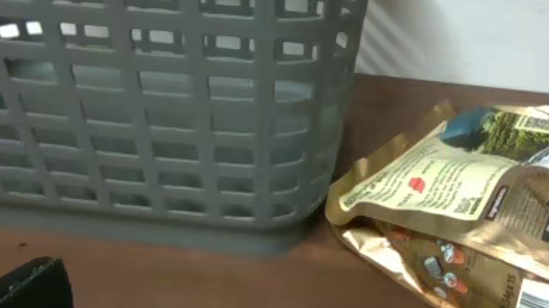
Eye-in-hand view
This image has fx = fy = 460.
The camera is separated from the gold snack bag at (500,217) by 252 millimetres.
distance from the gold snack bag at (500,217) to the spot at (256,25) is roughly 175 millimetres
Depth comparison of the spot at (297,72) and the spot at (88,143): the farther is the spot at (88,143).
The spot at (357,98) sits 553 millimetres from the camera.
Depth comparison of the spot at (256,25) and the spot at (496,213): the farther is the spot at (496,213).
From the lens, the spot at (170,226) is about 316 millimetres away.
The distance from the camera to the spot at (144,115) is 255 millimetres.
